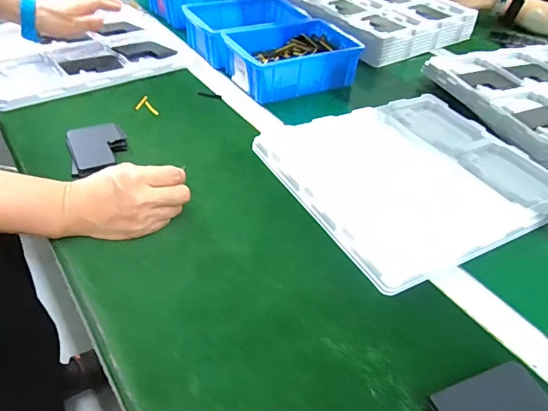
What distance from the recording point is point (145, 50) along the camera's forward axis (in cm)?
74.9

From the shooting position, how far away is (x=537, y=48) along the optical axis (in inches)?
32.46

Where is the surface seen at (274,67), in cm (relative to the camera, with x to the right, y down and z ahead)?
(0.0, -19.2, 63.3)

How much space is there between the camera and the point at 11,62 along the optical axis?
0.673 metres

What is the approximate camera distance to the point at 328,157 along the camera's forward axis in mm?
537

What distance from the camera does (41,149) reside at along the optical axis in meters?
0.529

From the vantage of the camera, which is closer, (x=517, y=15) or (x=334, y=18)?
(x=334, y=18)

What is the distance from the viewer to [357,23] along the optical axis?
0.833 meters

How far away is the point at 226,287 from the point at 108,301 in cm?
10.6

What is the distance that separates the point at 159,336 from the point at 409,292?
0.779 ft

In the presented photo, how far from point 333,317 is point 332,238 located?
9.4cm

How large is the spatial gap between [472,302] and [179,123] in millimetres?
435

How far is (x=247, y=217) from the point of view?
0.470 meters

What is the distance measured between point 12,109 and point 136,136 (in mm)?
177

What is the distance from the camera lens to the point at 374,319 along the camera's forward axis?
377mm

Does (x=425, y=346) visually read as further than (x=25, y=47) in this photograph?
No

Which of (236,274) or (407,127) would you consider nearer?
(236,274)

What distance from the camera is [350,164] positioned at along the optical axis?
0.532 m

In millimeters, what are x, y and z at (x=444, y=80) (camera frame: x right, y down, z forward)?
(276, -197, 715)

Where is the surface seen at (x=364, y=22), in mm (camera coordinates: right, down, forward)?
(168, -332, 833)

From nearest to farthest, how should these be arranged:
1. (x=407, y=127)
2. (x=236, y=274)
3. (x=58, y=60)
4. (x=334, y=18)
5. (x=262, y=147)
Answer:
(x=236, y=274), (x=262, y=147), (x=407, y=127), (x=58, y=60), (x=334, y=18)

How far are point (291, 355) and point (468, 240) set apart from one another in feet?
0.787

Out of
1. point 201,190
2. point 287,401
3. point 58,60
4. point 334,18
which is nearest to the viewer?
point 287,401
